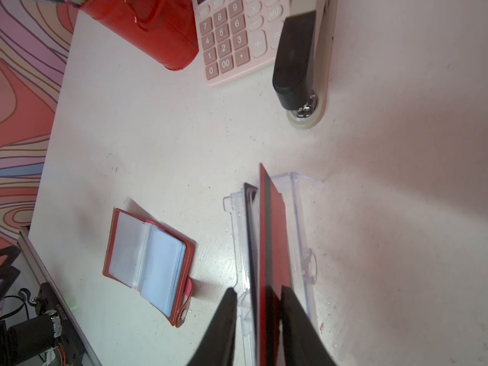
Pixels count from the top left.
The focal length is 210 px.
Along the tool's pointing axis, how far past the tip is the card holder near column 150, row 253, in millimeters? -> 158 millimeters
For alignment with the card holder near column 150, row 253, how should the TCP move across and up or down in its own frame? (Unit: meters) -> Left by 0.146 meters, down by 0.129 meters
